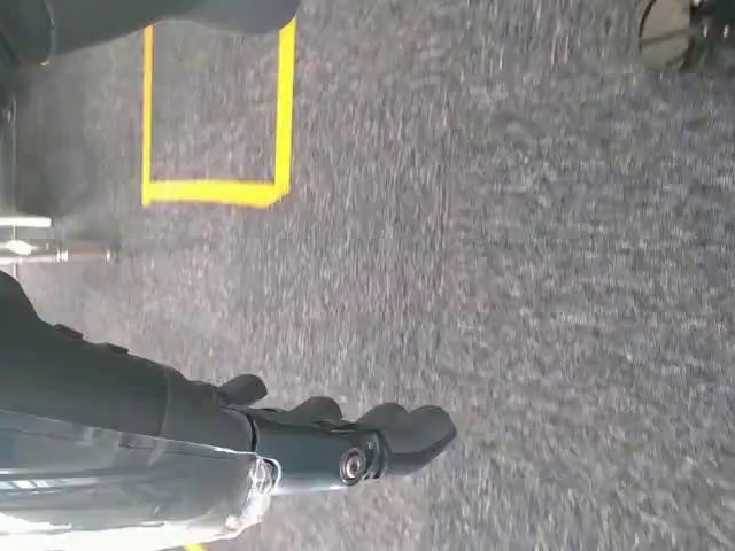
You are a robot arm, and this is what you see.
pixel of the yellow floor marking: 211,188
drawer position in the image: not visible
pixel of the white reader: not in this picture
